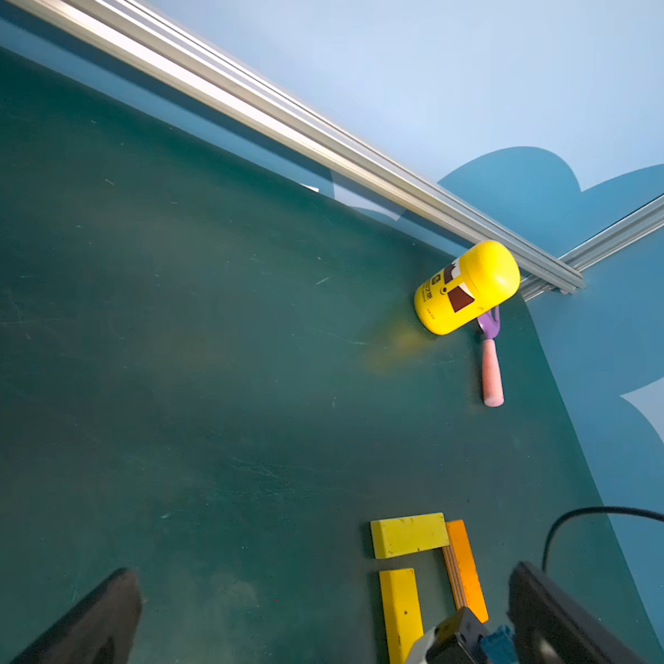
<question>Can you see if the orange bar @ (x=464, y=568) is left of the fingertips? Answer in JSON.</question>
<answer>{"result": false}</answer>
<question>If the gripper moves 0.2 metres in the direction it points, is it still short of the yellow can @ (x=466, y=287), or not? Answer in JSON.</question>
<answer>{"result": true}</answer>
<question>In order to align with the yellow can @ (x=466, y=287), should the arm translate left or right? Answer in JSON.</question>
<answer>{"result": "right"}</answer>
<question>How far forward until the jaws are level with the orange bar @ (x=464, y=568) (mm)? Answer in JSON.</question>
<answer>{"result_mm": 167}</answer>
